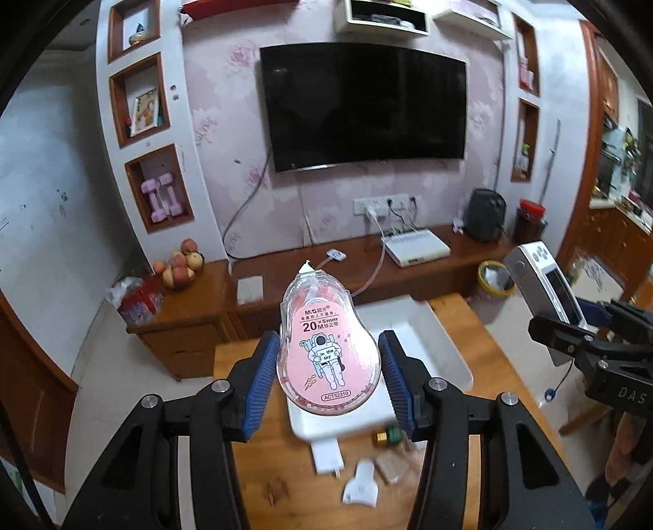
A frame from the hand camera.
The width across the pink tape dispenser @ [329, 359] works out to 4 cm.
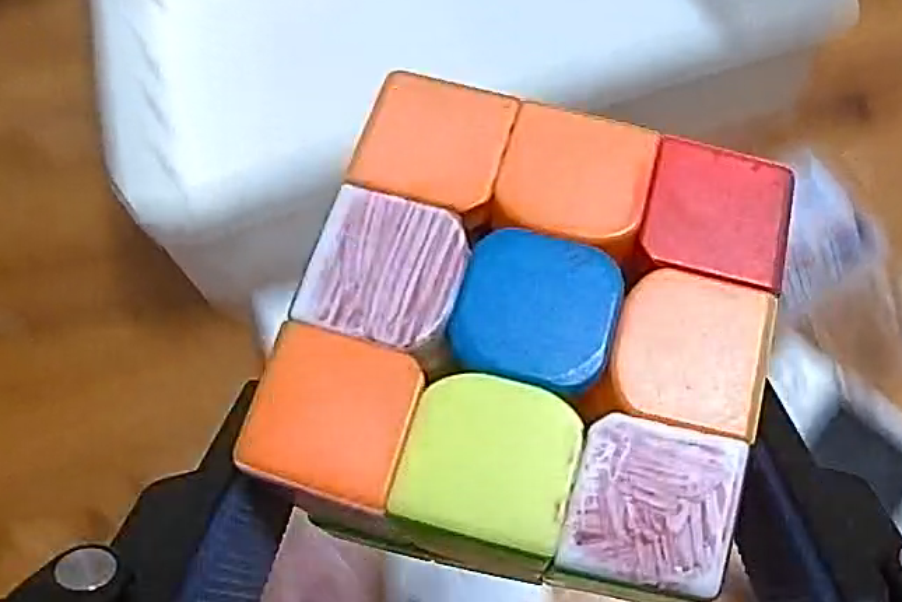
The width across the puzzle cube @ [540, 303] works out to 2 cm.
